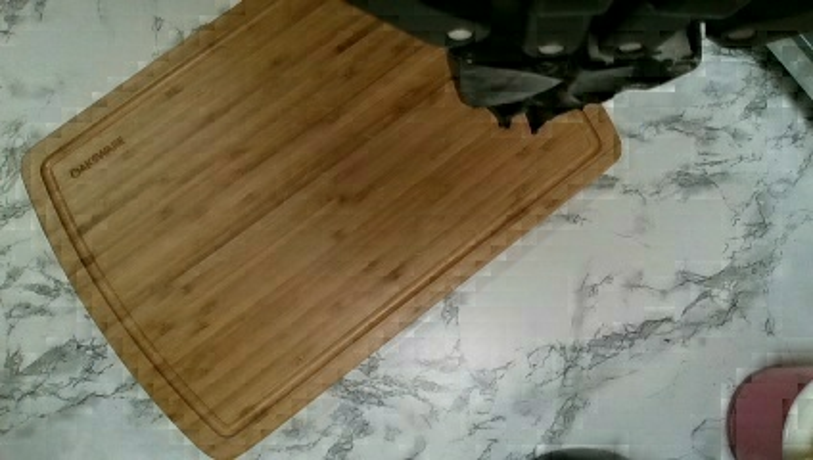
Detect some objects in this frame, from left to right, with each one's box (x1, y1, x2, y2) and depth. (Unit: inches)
- wooden cutting board: [23, 0, 619, 458], 18.3 in
- red bowl: [727, 368, 813, 460], 16.7 in

